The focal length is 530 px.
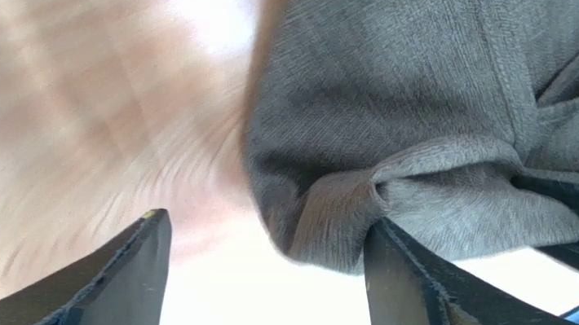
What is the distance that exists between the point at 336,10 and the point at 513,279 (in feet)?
0.579

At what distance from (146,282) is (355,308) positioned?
133mm

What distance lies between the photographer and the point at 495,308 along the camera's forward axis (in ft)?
0.272

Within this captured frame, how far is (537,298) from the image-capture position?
0.282 m

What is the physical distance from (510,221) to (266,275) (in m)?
0.089

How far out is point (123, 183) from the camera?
0.161 metres

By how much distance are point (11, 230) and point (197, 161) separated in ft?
0.194

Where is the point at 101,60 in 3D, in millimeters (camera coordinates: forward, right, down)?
(142, -51, -28)

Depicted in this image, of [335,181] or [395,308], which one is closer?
[395,308]

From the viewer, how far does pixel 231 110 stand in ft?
0.539

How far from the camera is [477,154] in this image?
0.596 feet

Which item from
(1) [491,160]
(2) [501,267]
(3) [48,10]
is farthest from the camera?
(2) [501,267]

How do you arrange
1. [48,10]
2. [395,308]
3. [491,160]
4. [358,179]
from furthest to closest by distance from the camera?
[491,160]
[358,179]
[48,10]
[395,308]

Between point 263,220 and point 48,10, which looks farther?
point 263,220

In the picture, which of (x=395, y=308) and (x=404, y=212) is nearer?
(x=395, y=308)

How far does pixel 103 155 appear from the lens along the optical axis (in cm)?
15.5

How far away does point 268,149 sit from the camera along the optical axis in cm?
17.2

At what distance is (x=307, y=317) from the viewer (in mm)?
221

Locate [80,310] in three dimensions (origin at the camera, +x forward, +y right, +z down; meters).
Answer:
(0.079, -0.032, 0.022)

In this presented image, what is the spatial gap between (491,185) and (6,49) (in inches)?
6.16

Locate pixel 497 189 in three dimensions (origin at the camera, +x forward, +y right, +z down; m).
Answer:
(0.184, 0.071, 0.009)

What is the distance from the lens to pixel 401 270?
10.7 cm

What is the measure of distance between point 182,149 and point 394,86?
0.073m
